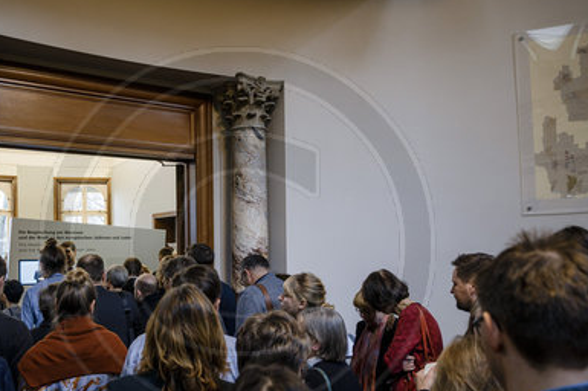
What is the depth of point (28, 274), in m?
6.566
